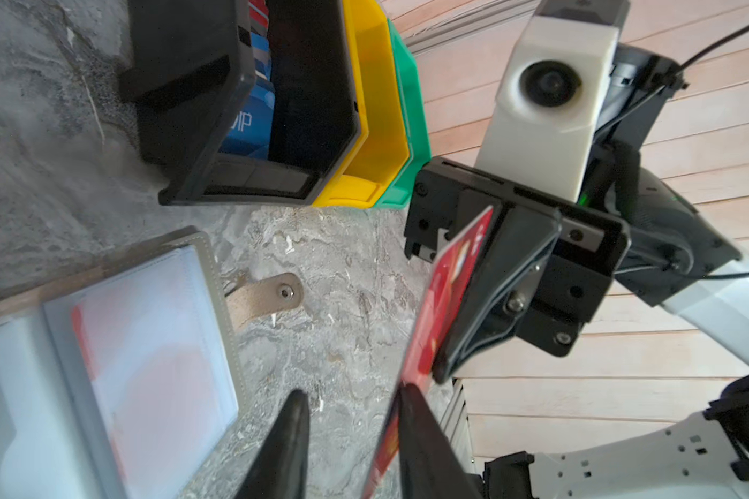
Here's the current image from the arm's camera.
Tell me whether the jaws would still fall short of the black bin at pixel [183, 8] once pushed 5cm along their axis. (yes/no)
Answer:
Yes
how much left or right till im lined up with the black bin at pixel [183, 8]
Report lengths in centimetres. Round it. Use signs: + is right.
Answer:
-8
